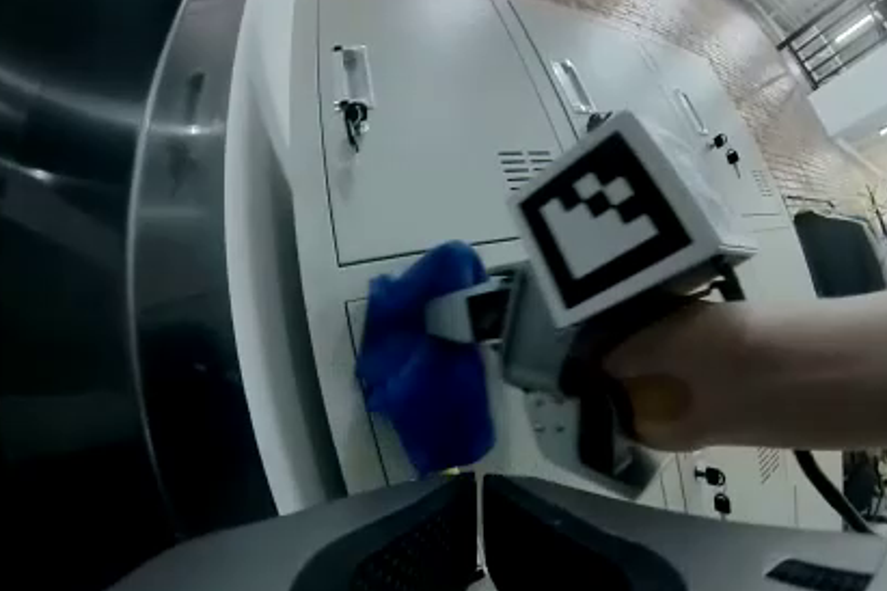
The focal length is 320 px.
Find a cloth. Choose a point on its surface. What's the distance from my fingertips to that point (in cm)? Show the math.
Where the fingertips would meet: at (507, 458), depth ≈ 11.0 cm
Cloth: at (426, 382), depth ≈ 22.1 cm
Ahead = object depth − fingertip depth = 22.1 − 11.0 = 11.1 cm
Right of the fingertips ≈ -4.9 cm
Down from the fingertips ≈ -0.2 cm
Distance = √(ahead² + right² + down²) = √(11.1² + (-4.9)² + (-0.2)²) = 12.1 cm
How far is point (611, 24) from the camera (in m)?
0.477
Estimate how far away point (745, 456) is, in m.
0.359
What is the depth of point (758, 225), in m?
0.478
